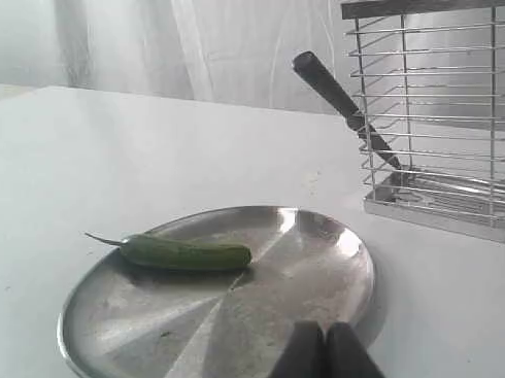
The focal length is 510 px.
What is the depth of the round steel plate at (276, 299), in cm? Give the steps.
Actual size: about 26.4 cm
Opposite edges: (65, 359), (366, 248)
Size in pixels = sqrt((366 - 65)^2 + (359 - 248)^2) = 321 px
Distance from the camera = focal length * actual size / size in pixels = 510 * 26.4 / 321 = 41.9 cm
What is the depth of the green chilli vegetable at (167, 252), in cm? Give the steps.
Actual size: about 3.1 cm
Opposite edges: (165, 270), (169, 238)
Size in pixels = sqrt((169 - 165)^2 + (270 - 238)^2) = 32 px
Distance from the camera = focal length * actual size / size in pixels = 510 * 3.1 / 32 = 49.4 cm
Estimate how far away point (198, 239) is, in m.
0.527
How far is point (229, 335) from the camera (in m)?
0.405
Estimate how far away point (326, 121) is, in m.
0.872
